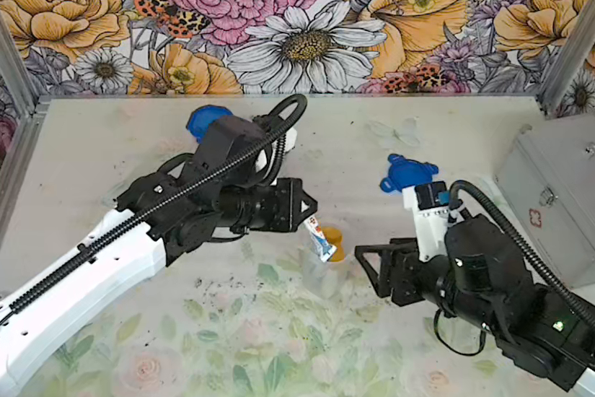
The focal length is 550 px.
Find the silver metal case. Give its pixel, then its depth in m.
(582, 175), 0.935 m
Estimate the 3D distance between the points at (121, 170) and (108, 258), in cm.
64.2
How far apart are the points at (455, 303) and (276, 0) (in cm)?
69.2
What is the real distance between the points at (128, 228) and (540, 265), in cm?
36.3
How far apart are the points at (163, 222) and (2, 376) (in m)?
0.18
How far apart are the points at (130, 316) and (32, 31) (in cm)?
62.6
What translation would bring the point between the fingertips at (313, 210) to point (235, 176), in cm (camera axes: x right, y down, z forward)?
-9.7, -5.5, -15.9
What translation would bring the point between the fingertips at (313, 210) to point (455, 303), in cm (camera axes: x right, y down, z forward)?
14.5, 8.7, -14.3
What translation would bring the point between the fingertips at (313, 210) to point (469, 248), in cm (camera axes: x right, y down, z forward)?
13.9, 1.5, -20.2
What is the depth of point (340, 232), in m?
0.88
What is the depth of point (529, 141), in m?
0.96
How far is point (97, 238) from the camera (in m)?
0.50
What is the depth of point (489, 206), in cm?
51.4
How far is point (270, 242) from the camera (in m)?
1.01
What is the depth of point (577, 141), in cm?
94.9
